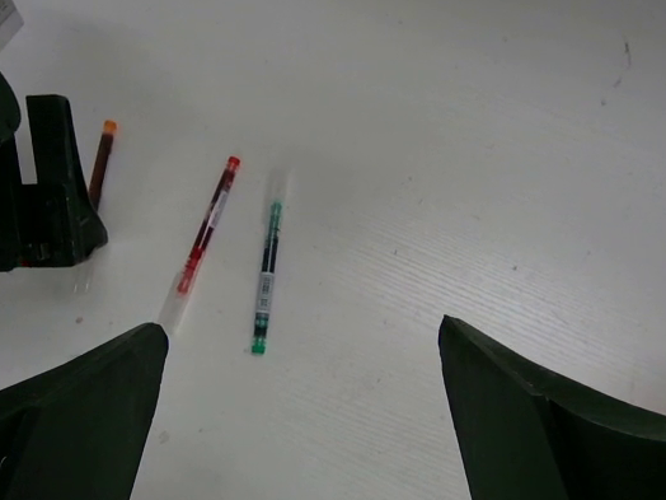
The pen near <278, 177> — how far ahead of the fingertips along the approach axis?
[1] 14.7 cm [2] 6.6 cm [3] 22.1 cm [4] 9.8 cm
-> 3
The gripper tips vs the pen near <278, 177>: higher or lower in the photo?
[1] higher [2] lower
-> 2
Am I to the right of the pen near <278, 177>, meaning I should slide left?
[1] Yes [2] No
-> 1
